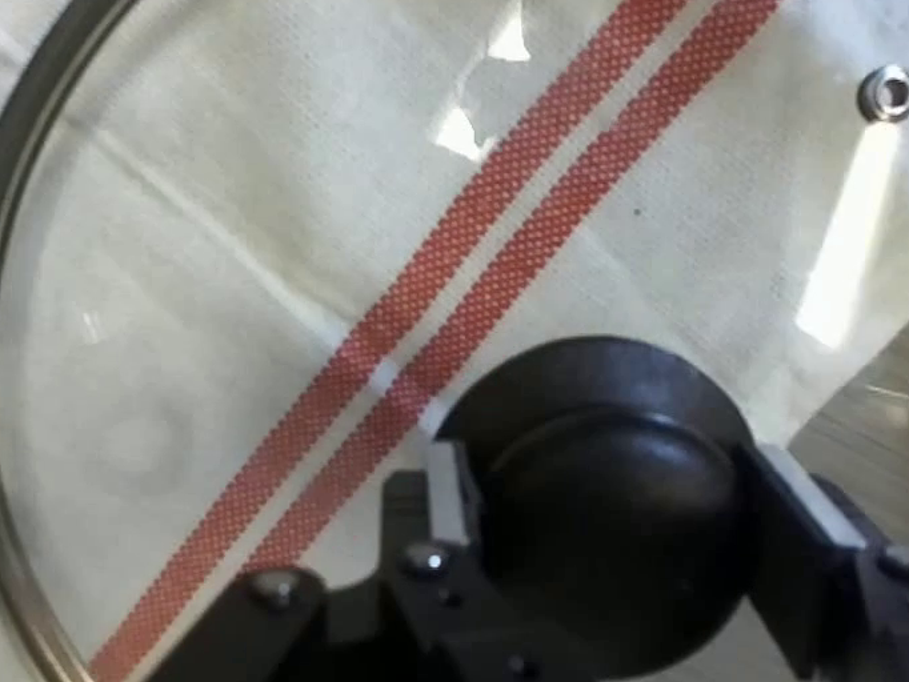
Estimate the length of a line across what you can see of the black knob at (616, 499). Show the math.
Physical size: about 5.6 cm
Endpoints: (565, 338), (669, 664)
Size in pixels = sqrt((669 - 565)^2 + (664 - 338)^2) = 342 px
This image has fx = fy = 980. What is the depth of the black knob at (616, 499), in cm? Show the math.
Depth = focal length * physical size / size in pixels = 980 * 5.6 / 342 = 16.0 cm
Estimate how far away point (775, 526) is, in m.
0.15
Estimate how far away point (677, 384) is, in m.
0.16
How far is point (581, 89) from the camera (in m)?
0.20
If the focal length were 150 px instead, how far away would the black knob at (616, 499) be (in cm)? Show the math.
Depth = focal length * physical size / size in pixels = 150 * 5.6 / 342 = 2.5 cm
